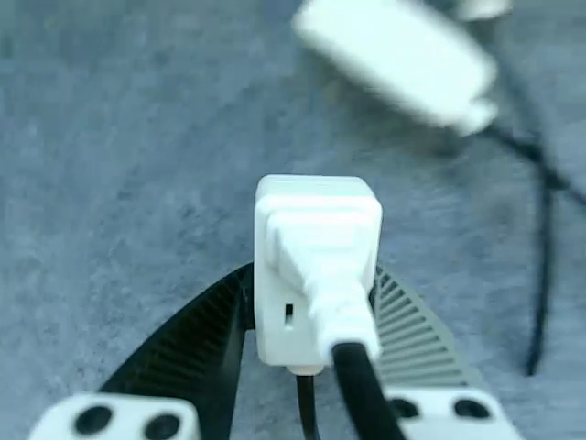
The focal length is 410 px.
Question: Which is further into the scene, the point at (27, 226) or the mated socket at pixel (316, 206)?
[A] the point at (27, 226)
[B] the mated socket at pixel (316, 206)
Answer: [A] the point at (27, 226)

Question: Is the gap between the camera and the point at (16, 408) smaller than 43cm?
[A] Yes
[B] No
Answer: [A] Yes

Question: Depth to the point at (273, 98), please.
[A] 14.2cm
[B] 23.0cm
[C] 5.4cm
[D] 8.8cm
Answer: [A] 14.2cm

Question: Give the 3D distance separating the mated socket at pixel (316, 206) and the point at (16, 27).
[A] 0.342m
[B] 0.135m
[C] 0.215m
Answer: [B] 0.135m

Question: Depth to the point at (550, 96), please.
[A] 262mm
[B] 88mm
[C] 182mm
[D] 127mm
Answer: [D] 127mm

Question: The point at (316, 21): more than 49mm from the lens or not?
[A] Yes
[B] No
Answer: [A] Yes

